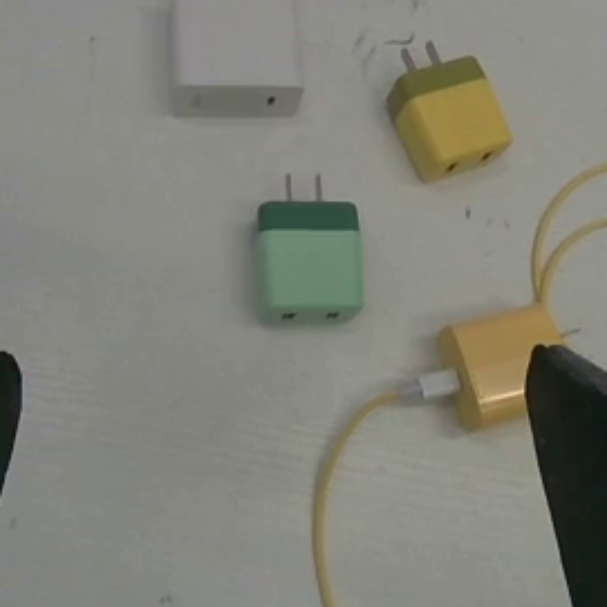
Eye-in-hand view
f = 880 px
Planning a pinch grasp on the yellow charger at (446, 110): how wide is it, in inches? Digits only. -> 1.8
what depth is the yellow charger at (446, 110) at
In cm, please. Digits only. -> 37.6
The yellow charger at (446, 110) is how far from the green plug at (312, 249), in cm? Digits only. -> 8.9
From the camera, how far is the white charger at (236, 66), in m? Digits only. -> 0.365
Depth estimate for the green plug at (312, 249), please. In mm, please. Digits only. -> 342
